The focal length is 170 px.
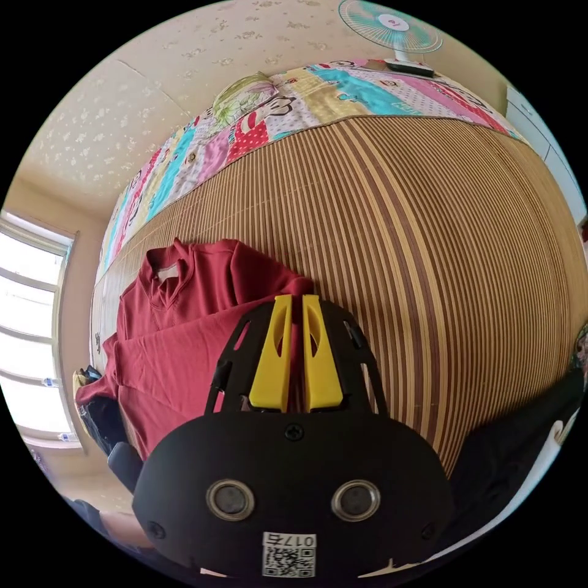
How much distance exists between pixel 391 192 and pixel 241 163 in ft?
0.911

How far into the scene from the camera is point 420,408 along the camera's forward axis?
0.122 m

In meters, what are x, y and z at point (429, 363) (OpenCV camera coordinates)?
(0.128, 0.061, 0.128)

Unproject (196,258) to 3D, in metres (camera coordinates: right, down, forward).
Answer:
(-0.146, -0.060, 0.226)

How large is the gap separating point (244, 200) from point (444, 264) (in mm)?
281

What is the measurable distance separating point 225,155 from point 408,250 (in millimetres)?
450

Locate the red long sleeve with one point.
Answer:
[184,342]

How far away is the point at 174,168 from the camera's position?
417 mm

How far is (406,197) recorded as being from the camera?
6.14 inches

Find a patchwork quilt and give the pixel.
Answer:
(342, 98)

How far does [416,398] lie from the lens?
126 millimetres

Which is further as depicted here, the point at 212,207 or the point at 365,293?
the point at 212,207

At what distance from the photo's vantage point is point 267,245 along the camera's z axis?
20.8 cm

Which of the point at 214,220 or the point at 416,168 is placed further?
the point at 214,220

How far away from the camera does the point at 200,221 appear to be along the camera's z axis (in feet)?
0.895

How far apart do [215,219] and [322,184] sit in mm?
183

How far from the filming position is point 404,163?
16.0cm

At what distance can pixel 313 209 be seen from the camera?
0.193 meters
